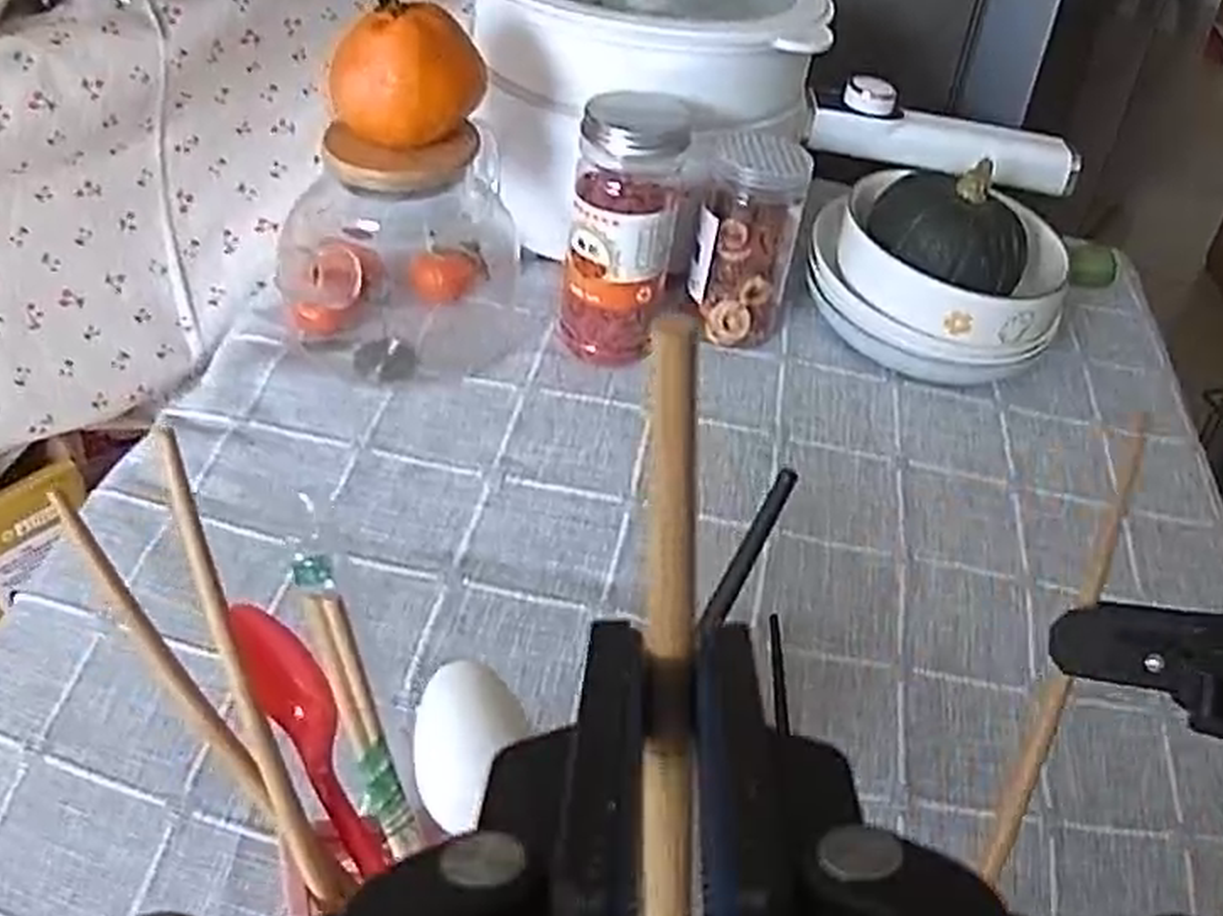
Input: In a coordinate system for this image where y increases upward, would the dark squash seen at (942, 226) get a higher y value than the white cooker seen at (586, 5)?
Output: no
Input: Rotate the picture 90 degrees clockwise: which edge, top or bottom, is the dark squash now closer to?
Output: bottom
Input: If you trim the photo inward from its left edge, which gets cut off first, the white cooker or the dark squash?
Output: the white cooker
